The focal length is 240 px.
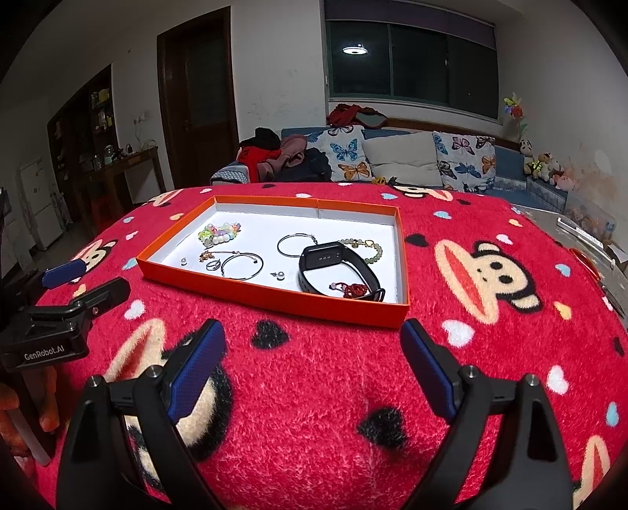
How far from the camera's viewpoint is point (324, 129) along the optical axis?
1.688m

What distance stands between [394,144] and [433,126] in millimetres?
744

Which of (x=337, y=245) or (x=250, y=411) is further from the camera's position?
(x=337, y=245)

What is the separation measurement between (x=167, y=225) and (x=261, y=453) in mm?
401

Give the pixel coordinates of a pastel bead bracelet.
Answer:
(220, 232)

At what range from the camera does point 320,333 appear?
190 mm

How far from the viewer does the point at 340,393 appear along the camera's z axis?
144 mm

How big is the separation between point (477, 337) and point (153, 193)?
304.5 centimetres

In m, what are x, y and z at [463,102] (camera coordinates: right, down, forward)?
(1.689, -1.753, 1.936)

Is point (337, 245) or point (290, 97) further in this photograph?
point (290, 97)

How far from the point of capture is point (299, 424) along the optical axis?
0.123 m

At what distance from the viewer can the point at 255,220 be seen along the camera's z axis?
0.355 metres

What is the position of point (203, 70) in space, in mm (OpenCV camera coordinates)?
(-1130, -1871, 1689)

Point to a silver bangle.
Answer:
(241, 266)

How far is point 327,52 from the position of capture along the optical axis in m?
1.890

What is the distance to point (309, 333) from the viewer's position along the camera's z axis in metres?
0.190

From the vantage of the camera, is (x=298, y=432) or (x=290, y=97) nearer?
(x=298, y=432)

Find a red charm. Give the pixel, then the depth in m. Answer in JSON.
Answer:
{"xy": [355, 290], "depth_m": 0.214}

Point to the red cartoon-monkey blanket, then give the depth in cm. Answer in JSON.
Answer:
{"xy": [314, 392], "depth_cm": 14.5}

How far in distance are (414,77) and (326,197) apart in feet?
8.524

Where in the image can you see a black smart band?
[339, 270]

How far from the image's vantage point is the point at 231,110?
175.0 centimetres

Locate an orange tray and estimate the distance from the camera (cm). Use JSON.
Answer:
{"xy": [274, 304], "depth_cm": 20.1}
